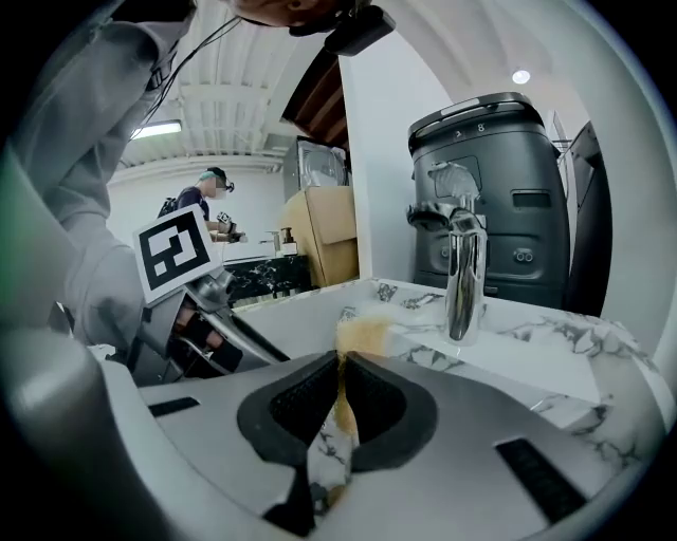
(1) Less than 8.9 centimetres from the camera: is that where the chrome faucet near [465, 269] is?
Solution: No.
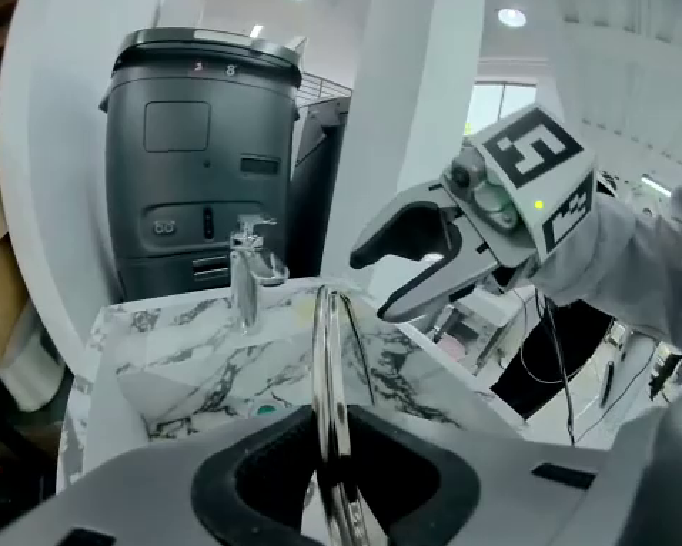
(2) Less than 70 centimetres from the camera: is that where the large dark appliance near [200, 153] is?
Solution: Yes.
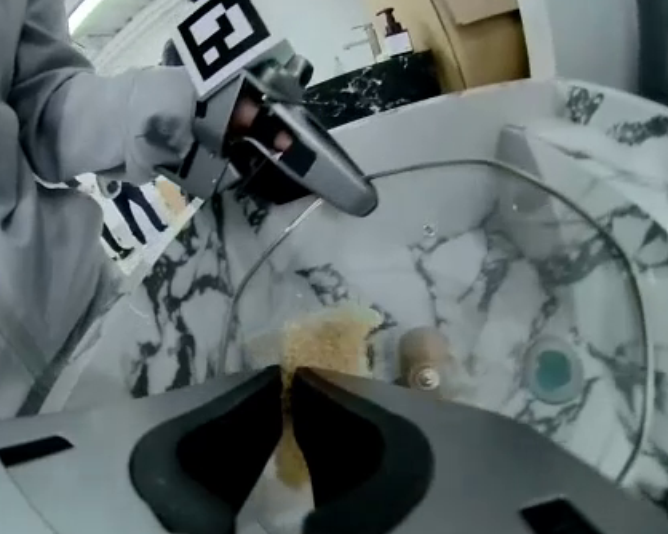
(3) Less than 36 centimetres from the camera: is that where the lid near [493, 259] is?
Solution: Yes.
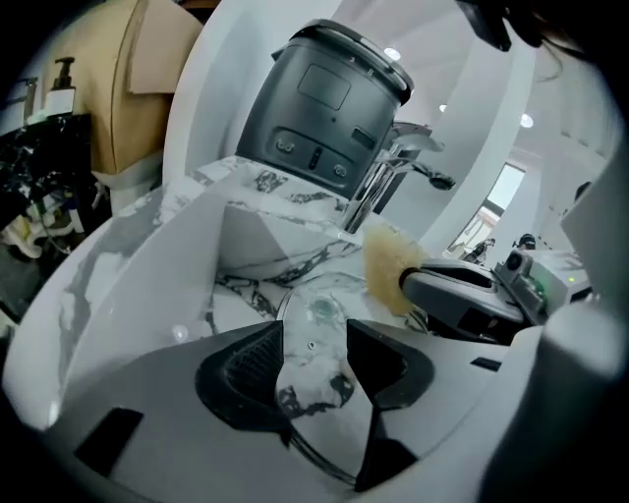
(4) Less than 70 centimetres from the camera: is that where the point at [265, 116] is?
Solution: Yes.
